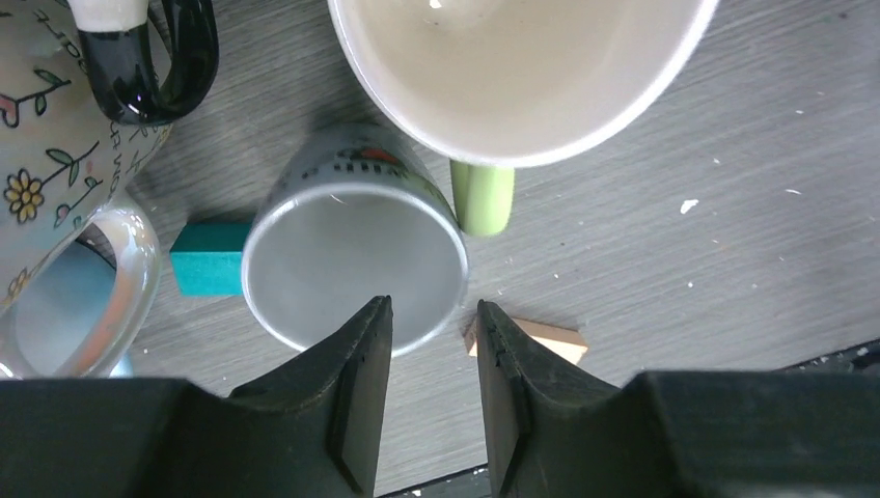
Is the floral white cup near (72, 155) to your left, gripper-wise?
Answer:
Yes.
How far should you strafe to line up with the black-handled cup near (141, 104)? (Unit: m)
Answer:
left by 0.065
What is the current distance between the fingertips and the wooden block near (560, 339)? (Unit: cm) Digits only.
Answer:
15.5
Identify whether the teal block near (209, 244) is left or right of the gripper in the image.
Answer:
left
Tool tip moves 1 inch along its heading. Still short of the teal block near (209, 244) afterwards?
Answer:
Yes.
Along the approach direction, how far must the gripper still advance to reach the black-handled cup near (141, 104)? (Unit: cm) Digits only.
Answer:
0.8
